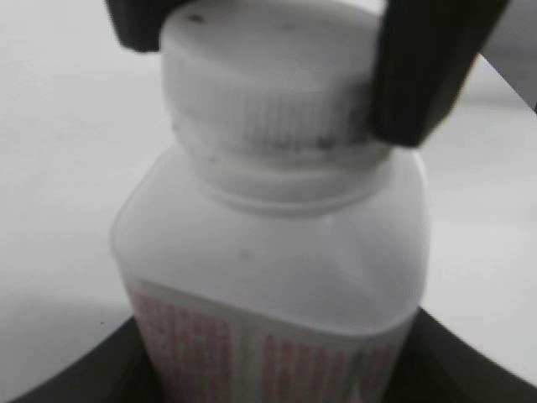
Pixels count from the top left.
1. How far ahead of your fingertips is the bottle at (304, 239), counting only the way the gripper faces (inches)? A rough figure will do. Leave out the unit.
2
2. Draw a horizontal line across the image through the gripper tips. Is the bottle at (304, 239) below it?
No
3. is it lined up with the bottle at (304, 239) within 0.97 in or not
Yes
